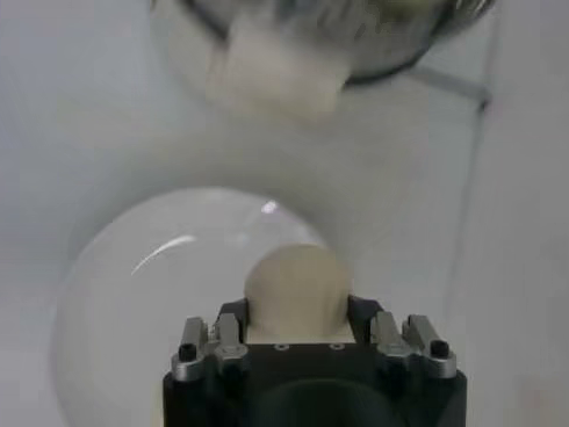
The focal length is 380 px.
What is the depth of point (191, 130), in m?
0.42
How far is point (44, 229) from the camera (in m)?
0.38
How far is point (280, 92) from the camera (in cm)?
25.1
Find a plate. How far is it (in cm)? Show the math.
Pixel: (161, 267)
Edge pixels: (58, 397), (253, 195)
Apparent size = √((253 - 58)² + (397 - 195)²) = 281 px
Real size ≈ 27.6 cm
Distance = focal length · real size / apparent size = 380 · 27.6 / 281 = 37.3 cm
